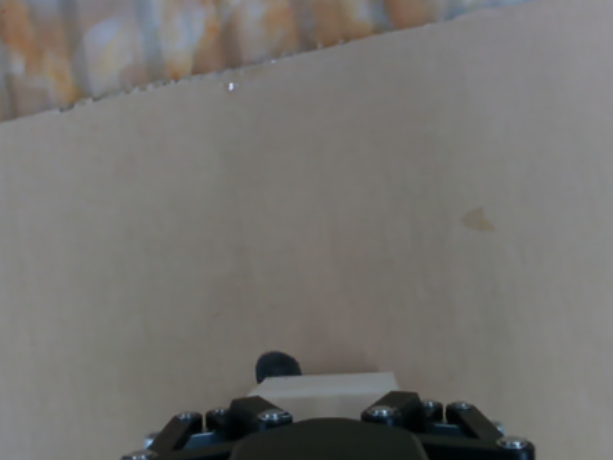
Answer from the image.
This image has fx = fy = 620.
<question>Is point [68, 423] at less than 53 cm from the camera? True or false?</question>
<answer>true</answer>
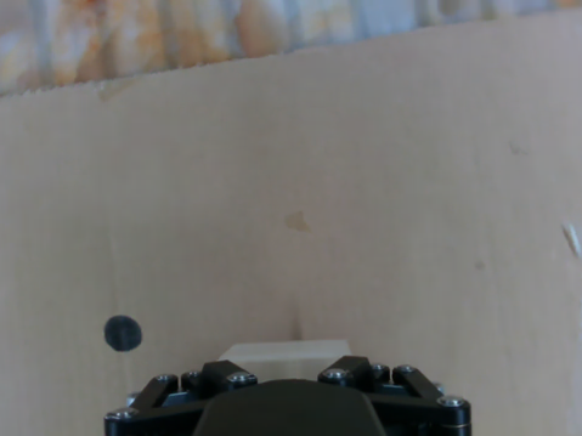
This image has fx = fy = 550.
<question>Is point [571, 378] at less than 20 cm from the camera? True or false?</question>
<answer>false</answer>
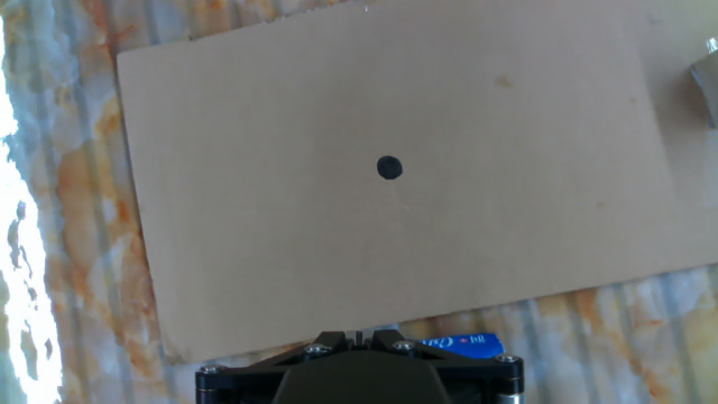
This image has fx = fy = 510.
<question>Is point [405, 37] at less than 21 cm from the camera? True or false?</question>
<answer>false</answer>
